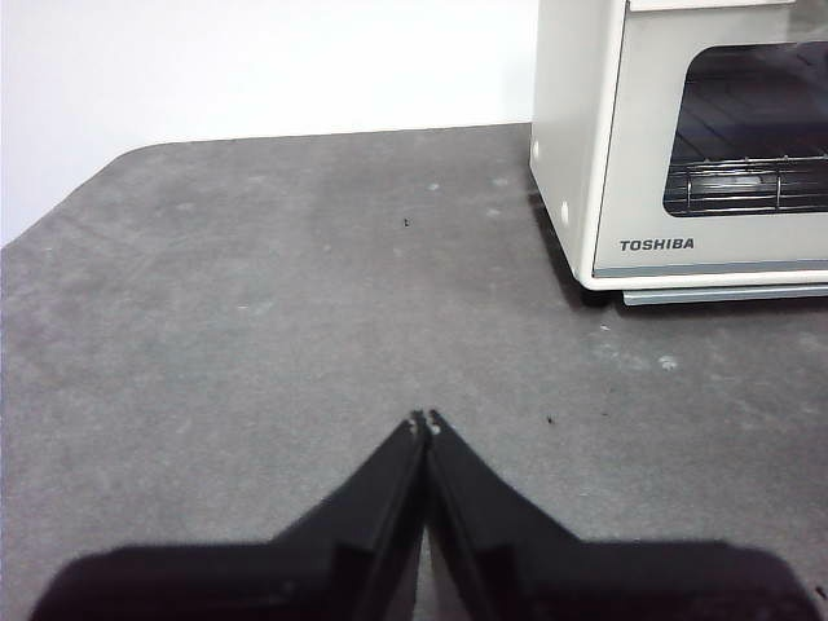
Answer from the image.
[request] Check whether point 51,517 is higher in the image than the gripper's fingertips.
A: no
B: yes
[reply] A
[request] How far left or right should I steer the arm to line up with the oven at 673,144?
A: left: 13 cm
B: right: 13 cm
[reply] B
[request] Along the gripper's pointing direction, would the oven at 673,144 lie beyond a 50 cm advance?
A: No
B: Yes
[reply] A
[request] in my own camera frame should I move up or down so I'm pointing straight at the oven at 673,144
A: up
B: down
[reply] A
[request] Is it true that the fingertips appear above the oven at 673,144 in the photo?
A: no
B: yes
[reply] A
